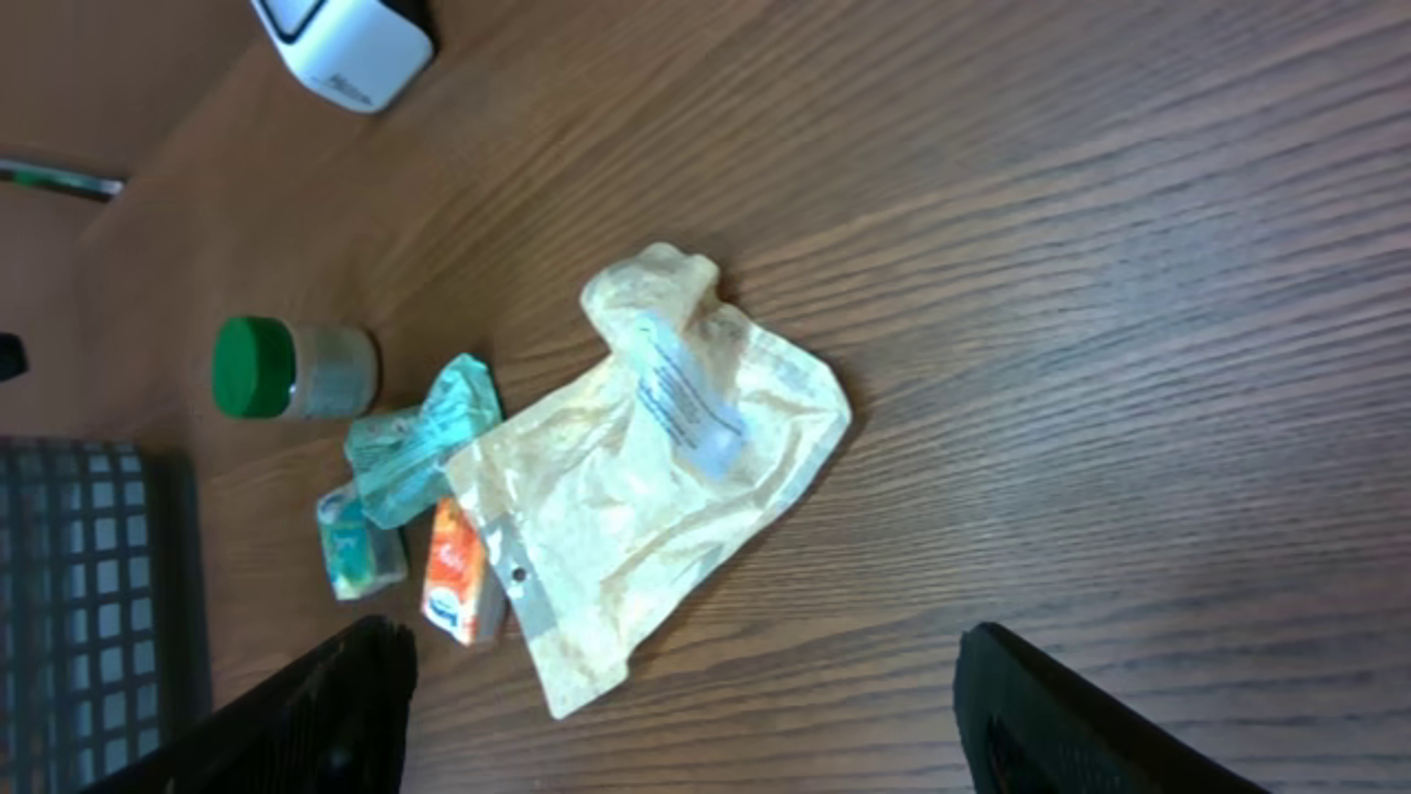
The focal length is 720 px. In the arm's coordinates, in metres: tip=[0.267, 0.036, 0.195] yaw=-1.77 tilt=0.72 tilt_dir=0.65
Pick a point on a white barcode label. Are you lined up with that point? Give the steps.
White barcode label: pixel (702, 422)
Spot straight below the gripper: (1005, 500)
Offset right in the image: about -0.117 m
Offset up in the image: about 0.027 m
Image right, in the arm's axes = (cos(yaw), sin(yaw)) = (cos(-1.77), sin(-1.77)) = (-0.198, -0.980)
Image up, in the arm's axes = (-sin(yaw), cos(yaw)) = (0.980, -0.198)
Move = offset right * image right + offset up * image up = -0.117 * (-0.198, -0.980) + 0.027 * (0.980, -0.198) = (0.050, 0.109) m
Target = tip + move = (0.267, 0.036) + (0.050, 0.109) = (0.317, 0.145) m
Length of the move = sqrt(0.050^2 + 0.109^2) = 0.120 m
Lined up (within 0.02 m)? 0.120 >= 0.02, so no
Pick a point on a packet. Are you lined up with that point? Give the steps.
Packet: pixel (625, 484)
Spot straight below the gripper: (1005, 500)
Offset right in the image: about -0.158 m
Offset up in the image: about -0.002 m
Image right, in the arm's axes = (cos(yaw), sin(yaw)) = (cos(-1.77), sin(-1.77)) = (-0.198, -0.980)
Image up, in the arm's axes = (-sin(yaw), cos(yaw)) = (0.980, -0.198)
Move = offset right * image right + offset up * image up = -0.158 * (-0.198, -0.980) + (-0.002) * (0.980, -0.198) = (0.029, 0.155) m
Target = tip + move = (0.267, 0.036) + (0.029, 0.155) = (0.296, 0.191) m
Length of the move = sqrt(0.029^2 + 0.155^2) = 0.158 m
Lined up (within 0.02 m)? 0.158 >= 0.02, so no
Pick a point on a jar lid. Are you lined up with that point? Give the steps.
Jar lid: pixel (252, 362)
Spot straight below the gripper: (1005, 500)
Offset right in the image: about -0.417 m
Offset up in the image: about 0.059 m
Image right, in the arm's axes = (cos(yaw), sin(yaw)) = (cos(-1.77), sin(-1.77)) = (-0.198, -0.980)
Image up, in the arm's axes = (-sin(yaw), cos(yaw)) = (0.980, -0.198)
Move = offset right * image right + offset up * image up = -0.417 * (-0.198, -0.980) + 0.059 * (0.980, -0.198) = (0.140, 0.397) m
Target = tip + move = (0.267, 0.036) + (0.140, 0.397) = (0.407, 0.433) m
Length of the move = sqrt(0.140^2 + 0.397^2) = 0.421 m
Lined up (within 0.02 m)? 0.421 >= 0.02, so no
